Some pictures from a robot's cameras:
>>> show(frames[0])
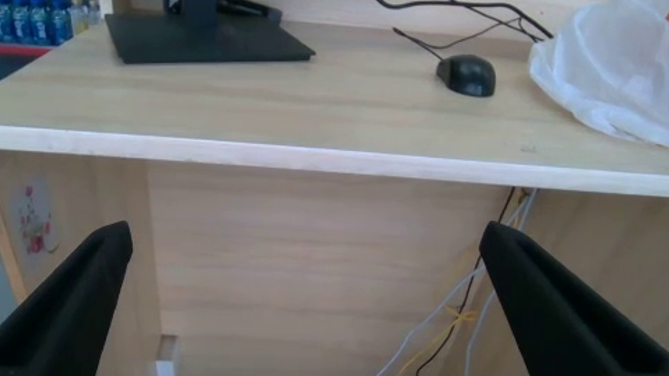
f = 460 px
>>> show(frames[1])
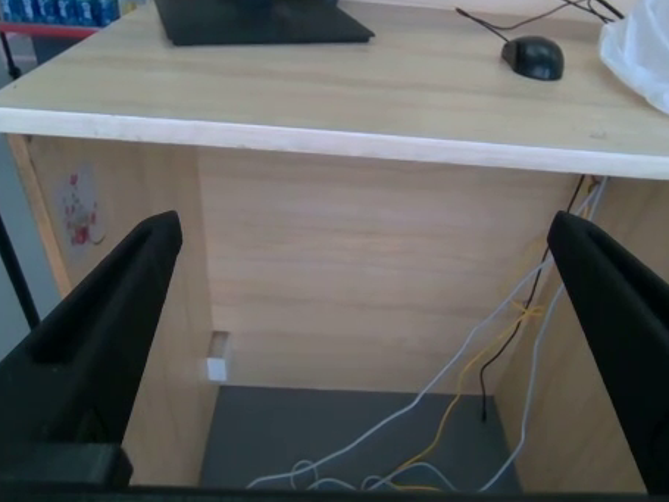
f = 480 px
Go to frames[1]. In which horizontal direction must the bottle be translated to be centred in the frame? Right.
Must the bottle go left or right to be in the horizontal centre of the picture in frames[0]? Right.
